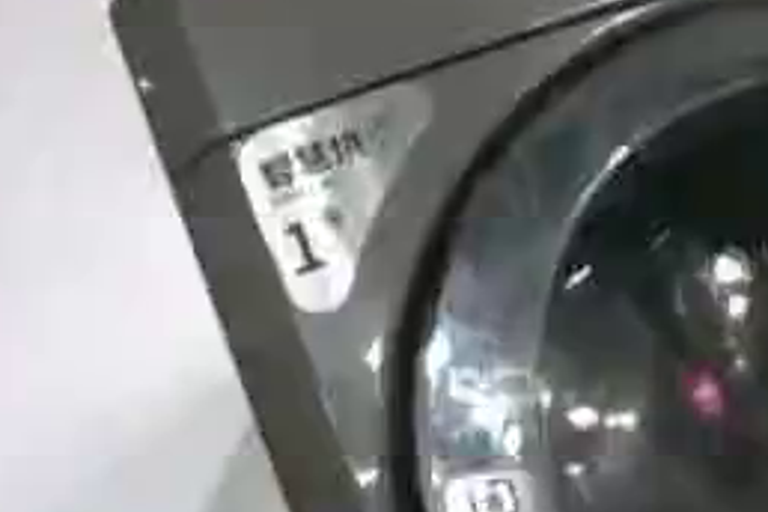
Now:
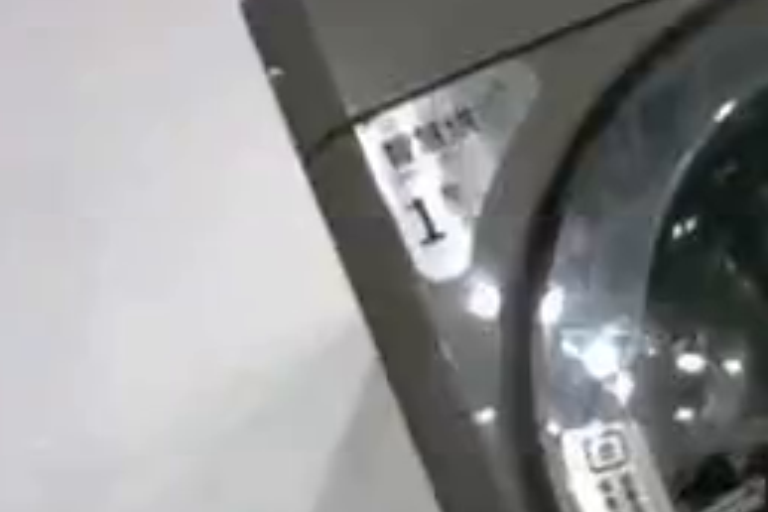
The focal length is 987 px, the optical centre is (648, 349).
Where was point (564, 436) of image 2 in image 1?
[447, 486]
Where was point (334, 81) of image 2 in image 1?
[211, 95]
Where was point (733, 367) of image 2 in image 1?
[629, 422]
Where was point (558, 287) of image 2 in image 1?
[445, 324]
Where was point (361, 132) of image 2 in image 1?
[238, 150]
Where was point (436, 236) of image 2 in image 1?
[315, 264]
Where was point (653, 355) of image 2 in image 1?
[546, 403]
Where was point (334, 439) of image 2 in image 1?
[203, 494]
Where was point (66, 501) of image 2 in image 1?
out of view
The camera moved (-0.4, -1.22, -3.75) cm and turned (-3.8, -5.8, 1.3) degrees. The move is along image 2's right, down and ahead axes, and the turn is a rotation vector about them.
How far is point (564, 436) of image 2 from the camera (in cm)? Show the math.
In image 1: (447, 486)
Lens distortion: small
Without the rotation = (447, 486) rotated by (3.8, 5.8, -1.3) degrees = (553, 421)
Disparity in y = 421 − 436 = -15 px
Pixels from centre = 421 − 349 = 72 px
Depth = (focal length × move down − pixels from centre × move ahead) / disparity = (987 × (-1.22) − 72 × (-3.75)) / (-15) = (-1204.14 − (-270)) / (-15) = -934.14 / (-15) = 62.3 cm
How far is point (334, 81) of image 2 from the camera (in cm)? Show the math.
In image 1: (211, 95)
Lens distortion: small
Without the rotation = (211, 95) rotated by (3.8, 5.8, -1.3) degrees = (313, 44)
Disparity in y = 44 − 81 = -37 px
Pixels from centre = 44 − 349 = -305 px
Depth = (focal length × move down − pixels from centre × move ahead) / disparity = (987 × (-1.22) − (-305) × (-3.75)) / (-37) = (-1204.14 − 1143.75) / (-37) = -2347.89 / (-37) = 63.5 cm
